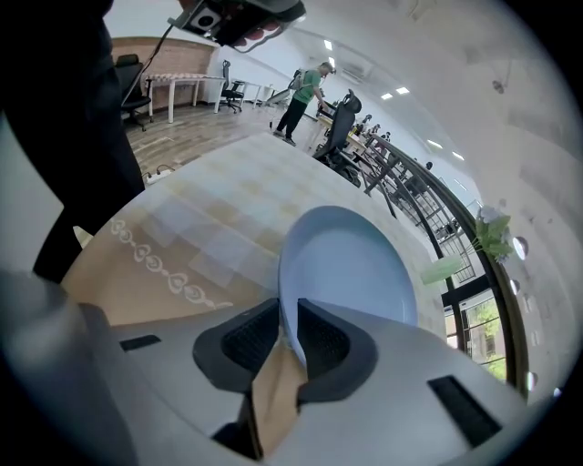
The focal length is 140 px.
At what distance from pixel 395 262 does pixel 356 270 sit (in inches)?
3.44

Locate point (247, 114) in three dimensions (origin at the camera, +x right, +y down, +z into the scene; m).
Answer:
(-1.065, -2.899, 2.703)

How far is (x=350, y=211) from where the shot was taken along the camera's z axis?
20.3 cm

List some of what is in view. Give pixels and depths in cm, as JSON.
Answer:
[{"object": "blue plate", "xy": [351, 265], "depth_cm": 18.5}]

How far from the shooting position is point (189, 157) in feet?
3.874

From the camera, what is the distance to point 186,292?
9.9 centimetres

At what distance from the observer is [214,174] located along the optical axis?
188mm

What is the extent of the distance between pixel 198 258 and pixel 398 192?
416.6cm

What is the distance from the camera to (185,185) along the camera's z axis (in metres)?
0.156

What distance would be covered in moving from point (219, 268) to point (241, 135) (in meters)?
2.517

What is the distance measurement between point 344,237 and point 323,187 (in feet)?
0.492

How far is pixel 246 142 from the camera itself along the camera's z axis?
0.927 feet

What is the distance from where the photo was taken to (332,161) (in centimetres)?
117.9

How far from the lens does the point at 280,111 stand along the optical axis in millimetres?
3766

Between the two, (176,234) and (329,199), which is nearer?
(176,234)

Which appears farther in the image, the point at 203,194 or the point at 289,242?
the point at 203,194

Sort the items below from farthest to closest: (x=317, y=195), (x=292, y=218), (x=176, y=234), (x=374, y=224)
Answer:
1. (x=374, y=224)
2. (x=317, y=195)
3. (x=292, y=218)
4. (x=176, y=234)

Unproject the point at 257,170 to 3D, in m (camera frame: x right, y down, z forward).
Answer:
(-0.060, -0.111, 0.235)
